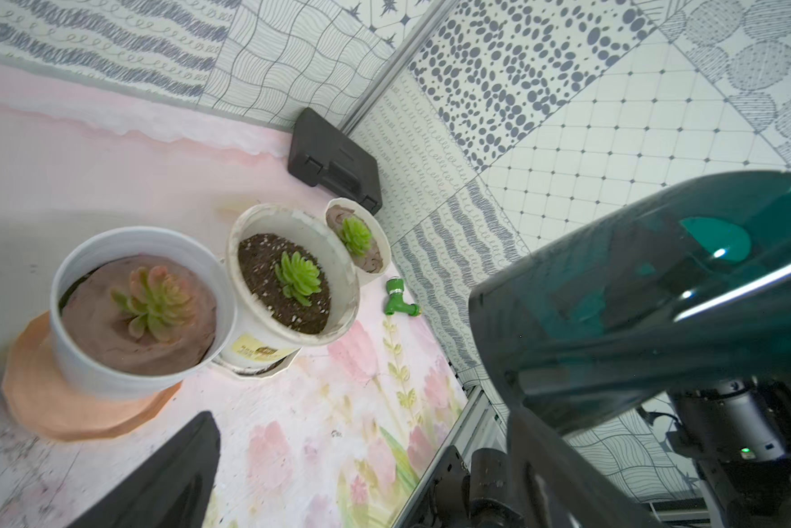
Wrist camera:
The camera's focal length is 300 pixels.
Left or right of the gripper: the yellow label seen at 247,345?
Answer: left
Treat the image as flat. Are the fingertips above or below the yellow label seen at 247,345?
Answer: below
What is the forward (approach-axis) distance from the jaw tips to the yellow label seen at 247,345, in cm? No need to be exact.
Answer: about 19cm
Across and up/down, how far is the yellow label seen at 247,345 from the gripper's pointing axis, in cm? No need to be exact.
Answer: 13cm left, 14cm down
